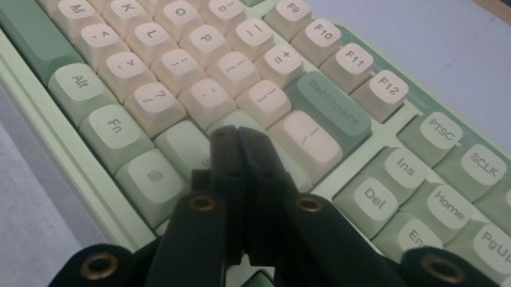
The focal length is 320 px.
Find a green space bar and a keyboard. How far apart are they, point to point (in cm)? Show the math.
Green space bar: pixel (44, 47), depth ≈ 12.2 cm
Keyboard: pixel (141, 59), depth ≈ 13.2 cm
Gap in the image plane ≈ 3.6 cm
Depth gap = 13.2 - 12.2 = 1.0 cm
Straight-line distance = √(gap in the image plane² + depth gap²) = √(3.6² + 1.0²) = 3.7 cm
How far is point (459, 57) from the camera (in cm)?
23.1
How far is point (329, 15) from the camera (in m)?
0.22
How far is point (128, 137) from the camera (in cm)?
10.8
